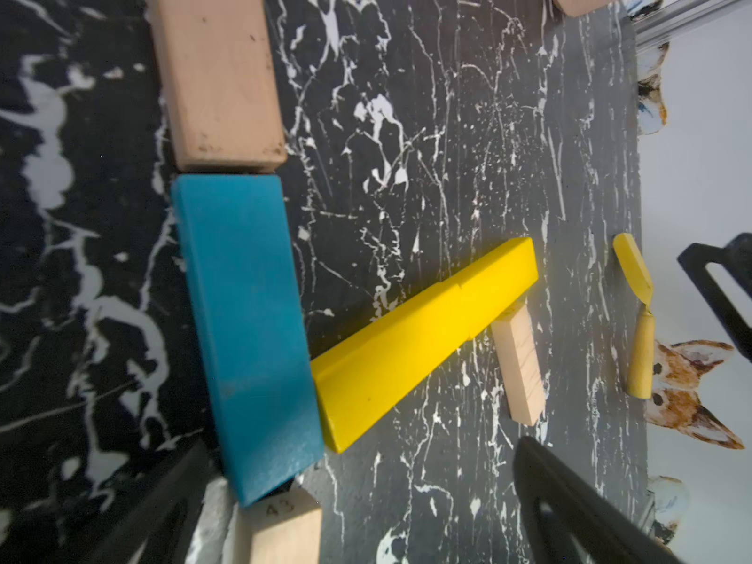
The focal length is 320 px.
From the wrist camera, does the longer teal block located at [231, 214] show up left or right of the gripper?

left

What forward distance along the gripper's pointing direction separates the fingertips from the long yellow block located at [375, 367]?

3.1 cm

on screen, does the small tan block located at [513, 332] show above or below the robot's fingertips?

above

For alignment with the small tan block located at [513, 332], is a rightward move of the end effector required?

yep

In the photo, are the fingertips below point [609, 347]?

yep

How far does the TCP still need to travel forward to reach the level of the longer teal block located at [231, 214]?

2.4 cm

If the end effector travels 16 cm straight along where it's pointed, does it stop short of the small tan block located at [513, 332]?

nope

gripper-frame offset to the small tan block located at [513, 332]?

right 9.5 cm, down 3.1 cm, forward 9.8 cm

